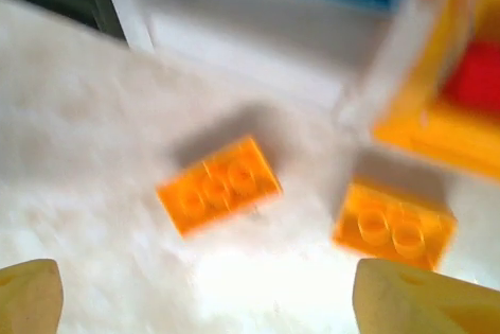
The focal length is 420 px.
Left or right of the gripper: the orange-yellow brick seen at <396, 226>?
My answer: right.
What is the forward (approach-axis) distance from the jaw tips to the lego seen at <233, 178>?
About 11.4 centimeters.
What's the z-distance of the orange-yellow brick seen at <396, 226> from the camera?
Somewhere near 19.2 centimeters.
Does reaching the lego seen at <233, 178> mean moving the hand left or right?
For the lego seen at <233, 178>, it's right.
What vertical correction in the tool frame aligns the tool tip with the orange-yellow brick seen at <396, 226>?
Move 5.4 centimeters down.
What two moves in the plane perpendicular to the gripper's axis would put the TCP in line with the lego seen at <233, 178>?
You'd move 1.5 centimeters right and 4.8 centimeters down.
